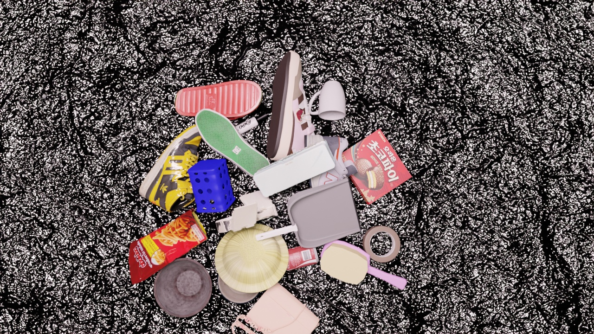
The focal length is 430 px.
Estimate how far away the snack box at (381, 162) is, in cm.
113.5
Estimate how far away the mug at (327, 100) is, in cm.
114.3
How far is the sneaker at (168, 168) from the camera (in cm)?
110.8
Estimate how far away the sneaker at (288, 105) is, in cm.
112.7
